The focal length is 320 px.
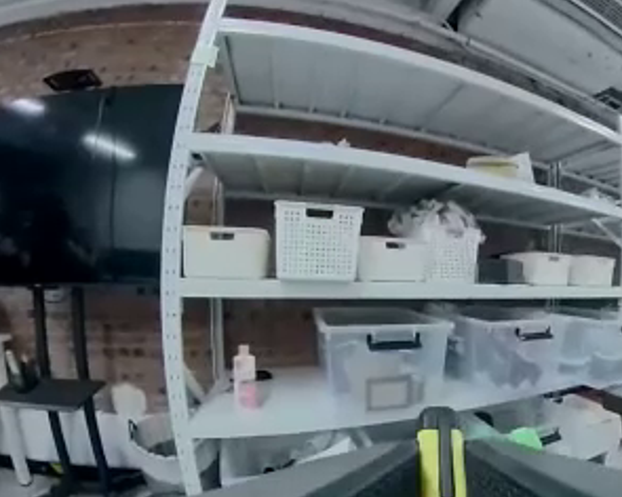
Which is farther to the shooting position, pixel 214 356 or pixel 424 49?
pixel 424 49

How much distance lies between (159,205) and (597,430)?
201.2cm

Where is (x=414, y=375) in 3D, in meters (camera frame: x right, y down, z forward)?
(0.305, 0.405, 0.918)

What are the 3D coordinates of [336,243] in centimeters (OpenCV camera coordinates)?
(7.0, -1.5, 92.7)

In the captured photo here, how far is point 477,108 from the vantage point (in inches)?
50.32

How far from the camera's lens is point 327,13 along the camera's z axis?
174.6 cm

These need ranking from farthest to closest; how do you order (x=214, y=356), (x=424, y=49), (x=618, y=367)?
1. (x=424, y=49)
2. (x=214, y=356)
3. (x=618, y=367)

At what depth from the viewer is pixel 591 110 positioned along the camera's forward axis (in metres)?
1.826

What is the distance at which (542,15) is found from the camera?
1.277 m

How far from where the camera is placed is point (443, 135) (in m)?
1.661

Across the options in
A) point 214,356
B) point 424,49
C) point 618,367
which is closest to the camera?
point 618,367

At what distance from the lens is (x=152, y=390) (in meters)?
1.542

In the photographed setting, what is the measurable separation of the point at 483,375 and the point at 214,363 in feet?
3.906

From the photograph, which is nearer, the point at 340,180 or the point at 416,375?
the point at 416,375

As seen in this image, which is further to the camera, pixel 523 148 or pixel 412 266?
pixel 523 148

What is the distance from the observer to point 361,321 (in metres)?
1.158

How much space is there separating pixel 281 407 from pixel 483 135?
1660 millimetres

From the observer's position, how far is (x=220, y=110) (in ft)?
5.512

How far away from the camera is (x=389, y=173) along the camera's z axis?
106.7 centimetres

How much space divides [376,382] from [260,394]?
0.474 metres

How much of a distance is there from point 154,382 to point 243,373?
0.833 metres

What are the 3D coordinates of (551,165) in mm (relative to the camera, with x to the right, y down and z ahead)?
(1521, -620, 1681)

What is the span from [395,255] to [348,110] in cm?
91.1
